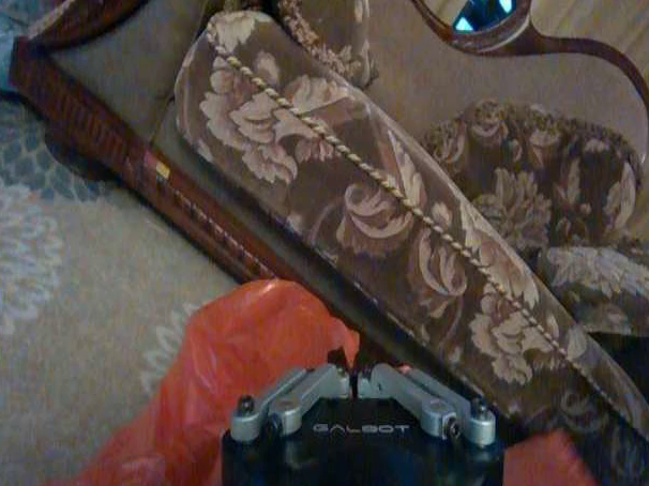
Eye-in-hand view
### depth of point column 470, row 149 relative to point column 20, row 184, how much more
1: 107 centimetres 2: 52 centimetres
2

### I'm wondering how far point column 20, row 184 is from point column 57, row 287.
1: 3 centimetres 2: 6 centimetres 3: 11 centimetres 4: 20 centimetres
4

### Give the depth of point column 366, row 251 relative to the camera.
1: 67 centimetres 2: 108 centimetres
1

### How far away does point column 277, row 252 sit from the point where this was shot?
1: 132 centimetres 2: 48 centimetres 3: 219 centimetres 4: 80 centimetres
4

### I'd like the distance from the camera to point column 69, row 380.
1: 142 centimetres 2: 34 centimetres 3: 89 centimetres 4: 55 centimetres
4

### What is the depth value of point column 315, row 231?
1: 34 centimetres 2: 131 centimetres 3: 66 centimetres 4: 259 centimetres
3

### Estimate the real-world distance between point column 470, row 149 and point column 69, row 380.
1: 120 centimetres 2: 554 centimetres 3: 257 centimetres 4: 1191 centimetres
1

